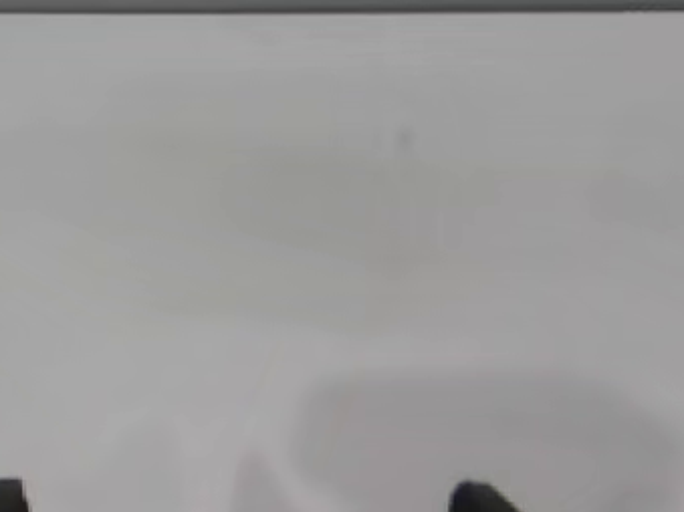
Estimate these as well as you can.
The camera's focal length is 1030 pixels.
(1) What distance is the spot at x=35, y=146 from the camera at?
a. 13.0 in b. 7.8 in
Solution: a
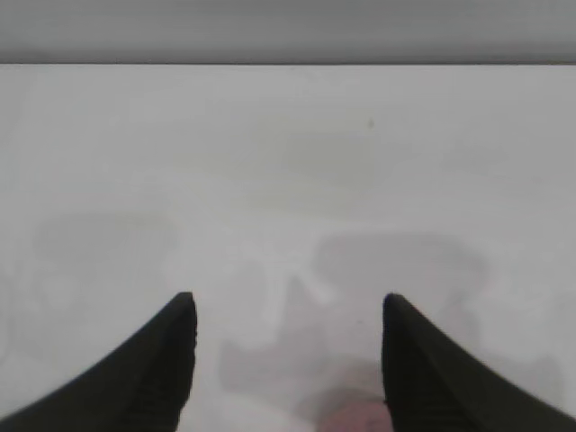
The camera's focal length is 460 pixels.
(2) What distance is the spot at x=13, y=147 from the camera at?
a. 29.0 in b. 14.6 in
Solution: b
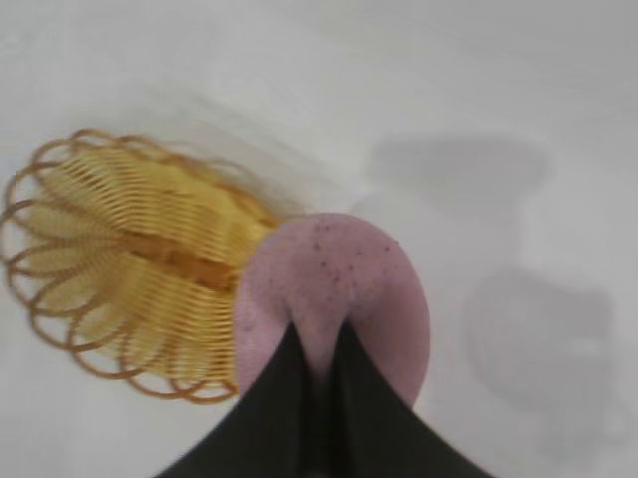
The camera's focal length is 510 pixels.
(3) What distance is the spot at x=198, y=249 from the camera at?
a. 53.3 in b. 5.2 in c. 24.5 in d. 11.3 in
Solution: d
